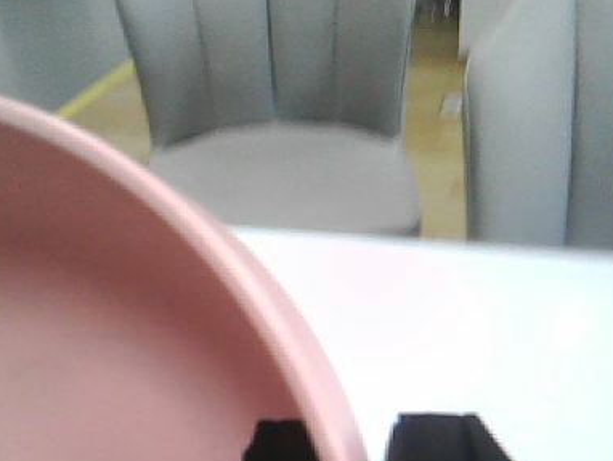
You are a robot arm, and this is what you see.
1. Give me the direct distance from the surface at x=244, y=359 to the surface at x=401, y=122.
Estimated: 1.300 m.
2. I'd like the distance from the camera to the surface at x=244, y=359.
The surface at x=244, y=359 sits about 0.124 m away.
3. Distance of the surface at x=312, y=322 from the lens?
Around 0.487 m.
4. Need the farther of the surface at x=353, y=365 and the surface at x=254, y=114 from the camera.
The surface at x=254, y=114 is further.
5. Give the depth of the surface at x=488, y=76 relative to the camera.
Roughly 0.855 m.
